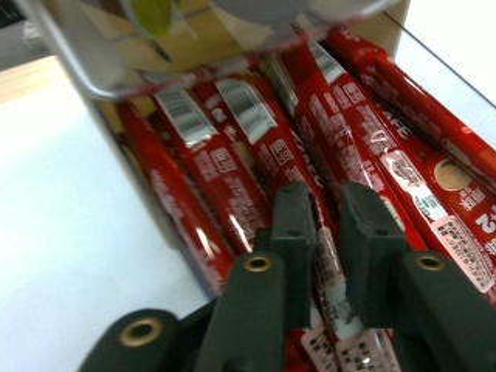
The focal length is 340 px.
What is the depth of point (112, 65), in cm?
7.7
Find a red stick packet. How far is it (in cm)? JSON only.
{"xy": [363, 56], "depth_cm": 14.3}
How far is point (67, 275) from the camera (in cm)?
16.4
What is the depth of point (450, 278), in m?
0.07
